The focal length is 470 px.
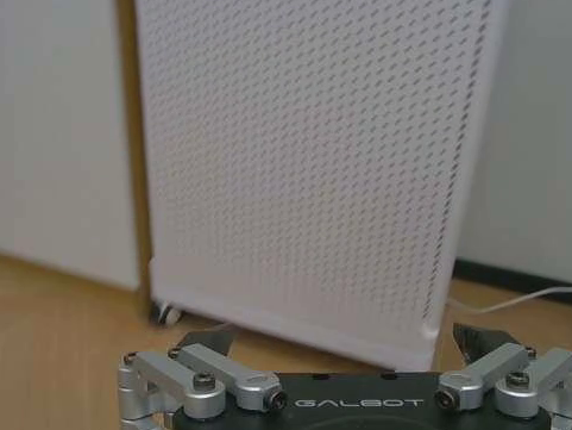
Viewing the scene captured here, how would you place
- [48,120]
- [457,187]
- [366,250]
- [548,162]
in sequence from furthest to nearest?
[548,162] → [48,120] → [366,250] → [457,187]

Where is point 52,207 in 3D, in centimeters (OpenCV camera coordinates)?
(-42.1, -1.2, 88.1)

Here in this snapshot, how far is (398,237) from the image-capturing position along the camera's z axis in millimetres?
664

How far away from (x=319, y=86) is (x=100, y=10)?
13.42 inches

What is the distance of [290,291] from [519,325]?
0.553 metres

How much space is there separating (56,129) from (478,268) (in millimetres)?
916

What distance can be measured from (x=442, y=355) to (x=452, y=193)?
1.338ft

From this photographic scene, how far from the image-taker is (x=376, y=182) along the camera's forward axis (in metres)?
0.649

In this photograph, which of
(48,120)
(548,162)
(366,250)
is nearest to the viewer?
(366,250)

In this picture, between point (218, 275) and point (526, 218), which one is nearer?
point (218, 275)

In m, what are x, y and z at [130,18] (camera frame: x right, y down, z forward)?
(-0.226, -0.285, 0.704)

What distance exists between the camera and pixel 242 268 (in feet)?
2.594

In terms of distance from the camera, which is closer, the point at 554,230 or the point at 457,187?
the point at 457,187

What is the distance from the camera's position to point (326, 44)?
24.03 inches

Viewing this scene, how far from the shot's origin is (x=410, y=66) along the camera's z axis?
57.9 cm

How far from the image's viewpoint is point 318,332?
0.773m

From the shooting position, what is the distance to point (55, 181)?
854 mm

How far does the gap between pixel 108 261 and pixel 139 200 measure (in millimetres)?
149

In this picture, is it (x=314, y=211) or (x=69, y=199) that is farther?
(x=69, y=199)

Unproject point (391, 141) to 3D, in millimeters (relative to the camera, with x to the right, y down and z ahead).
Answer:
(142, -98, 620)

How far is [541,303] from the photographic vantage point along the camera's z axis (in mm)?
1022

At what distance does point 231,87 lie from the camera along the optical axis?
0.683m

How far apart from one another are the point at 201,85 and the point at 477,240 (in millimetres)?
714
